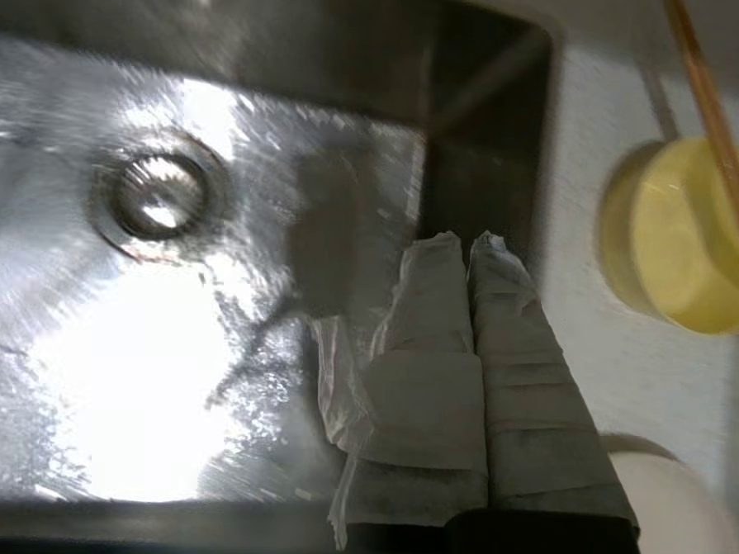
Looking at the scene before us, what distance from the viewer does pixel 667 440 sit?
13.27 inches

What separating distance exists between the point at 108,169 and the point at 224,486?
29.6 centimetres

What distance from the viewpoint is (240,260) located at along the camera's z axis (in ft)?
1.653

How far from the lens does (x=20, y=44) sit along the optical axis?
0.462m

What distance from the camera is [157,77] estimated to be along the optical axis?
0.490 metres

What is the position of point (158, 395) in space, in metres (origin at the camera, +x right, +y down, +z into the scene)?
(-0.184, 0.104, 0.479)

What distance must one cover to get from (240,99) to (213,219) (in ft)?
0.375

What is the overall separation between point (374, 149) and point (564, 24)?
0.223m

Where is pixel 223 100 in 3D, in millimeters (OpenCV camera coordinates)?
(-134, -163, 502)

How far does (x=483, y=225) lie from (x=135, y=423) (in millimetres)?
341

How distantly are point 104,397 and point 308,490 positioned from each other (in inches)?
7.73

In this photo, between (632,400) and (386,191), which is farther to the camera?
(386,191)

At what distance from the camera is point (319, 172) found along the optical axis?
52.3 centimetres

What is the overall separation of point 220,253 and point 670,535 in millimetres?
422

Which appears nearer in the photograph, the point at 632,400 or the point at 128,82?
the point at 632,400

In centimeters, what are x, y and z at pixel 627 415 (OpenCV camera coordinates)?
(16.9, 9.0, 33.4)

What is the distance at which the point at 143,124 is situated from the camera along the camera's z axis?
48.6 centimetres

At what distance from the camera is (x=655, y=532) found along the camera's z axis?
0.339m

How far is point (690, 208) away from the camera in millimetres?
358

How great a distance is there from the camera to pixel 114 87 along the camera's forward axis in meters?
0.480

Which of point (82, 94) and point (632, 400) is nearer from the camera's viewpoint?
point (632, 400)
